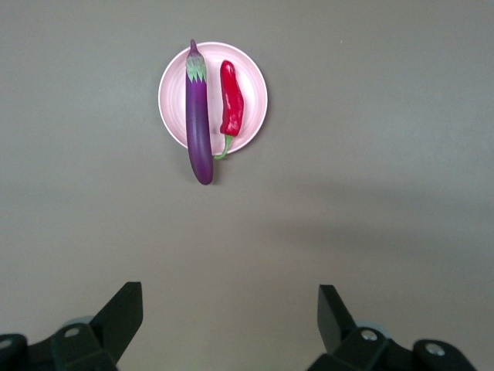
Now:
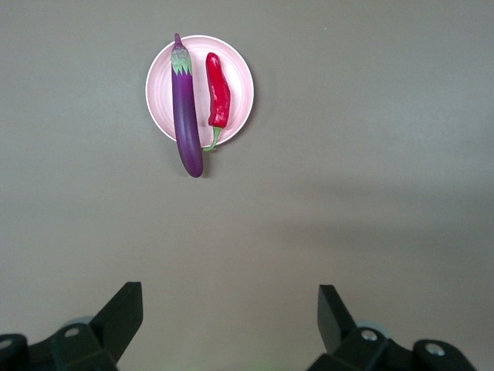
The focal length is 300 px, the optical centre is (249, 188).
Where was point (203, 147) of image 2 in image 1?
[214, 154]
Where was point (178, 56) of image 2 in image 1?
[194, 63]
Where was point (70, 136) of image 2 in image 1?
[79, 137]
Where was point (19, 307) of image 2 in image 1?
[19, 306]
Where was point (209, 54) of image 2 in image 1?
[224, 62]
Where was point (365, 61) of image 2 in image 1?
[379, 76]
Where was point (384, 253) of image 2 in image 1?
[388, 267]
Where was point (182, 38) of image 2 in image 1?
[198, 44]
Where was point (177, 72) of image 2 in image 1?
[191, 79]
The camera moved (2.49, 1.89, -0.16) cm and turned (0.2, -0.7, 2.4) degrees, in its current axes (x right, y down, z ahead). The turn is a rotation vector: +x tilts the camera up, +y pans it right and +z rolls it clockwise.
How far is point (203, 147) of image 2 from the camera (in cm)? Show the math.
Same point in image 1: (214, 154)
Lens distortion: small
Without the rotation = (214, 154) rotated by (-0.2, 0.7, -2.4) degrees = (216, 157)
Shift in x = 216 − 203 = 13 px
Pixels from centre = 216 − 249 = -33 px
Depth = (focal length × move right − pixels from centre × move ahead) / shift = (300 × 2.49 − (-33) × (-0.16)) / 13 = (747 − 5.28) / 13 = 741.72 / 13 = 57.1 cm
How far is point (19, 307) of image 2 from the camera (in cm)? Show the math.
Same point in image 1: (19, 306)
Lens distortion: small
Without the rotation = (19, 306) rotated by (-0.2, 0.7, -2.4) degrees = (30, 316)
Shift in x = 30 − 19 = 11 px
Pixels from centre = 30 − 249 = -219 px
Depth = (focal length × move right − pixels from centre × move ahead) / shift = (300 × 2.49 − (-219) × (-0.16)) / 11 = (747 − 35.04) / 11 = 711.96 / 11 = 64.7 cm
